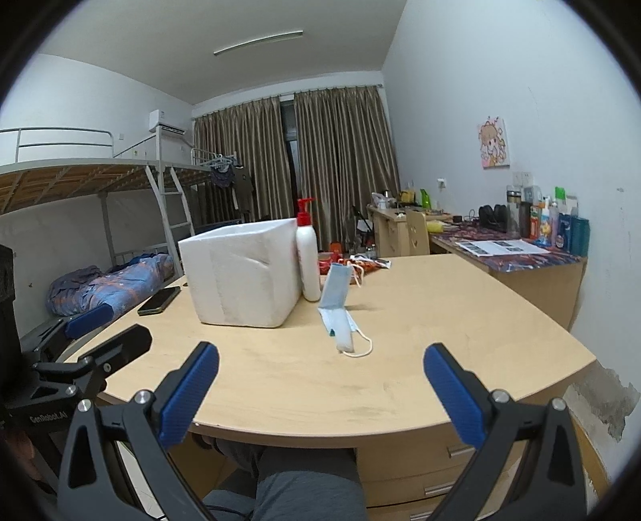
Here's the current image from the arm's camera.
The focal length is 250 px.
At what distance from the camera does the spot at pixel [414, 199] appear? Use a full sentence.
The scene depth at the spot at pixel [414, 199] is 9.3 feet.
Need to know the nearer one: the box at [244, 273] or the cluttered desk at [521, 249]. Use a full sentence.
Of the box at [244, 273] and the cluttered desk at [521, 249], the camera is closer to the box.
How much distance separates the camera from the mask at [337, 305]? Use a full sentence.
The scene depth at the mask at [337, 305] is 1.4 feet.
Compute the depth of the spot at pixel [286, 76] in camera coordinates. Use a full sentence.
The spot at pixel [286, 76] sits 10.2 feet from the camera.
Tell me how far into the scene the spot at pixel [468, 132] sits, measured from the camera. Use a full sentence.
The estimated depth of the spot at pixel [468, 132] from the camera is 4.3 feet.
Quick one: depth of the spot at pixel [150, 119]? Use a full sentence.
From where the picture was taken, the spot at pixel [150, 119] is about 7.7 feet away.
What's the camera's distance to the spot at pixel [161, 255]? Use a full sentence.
Seen from the camera, the spot at pixel [161, 255] lies at a depth of 5.4 feet.
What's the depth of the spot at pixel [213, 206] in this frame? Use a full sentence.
The camera sees the spot at pixel [213, 206] at a depth of 12.7 feet.
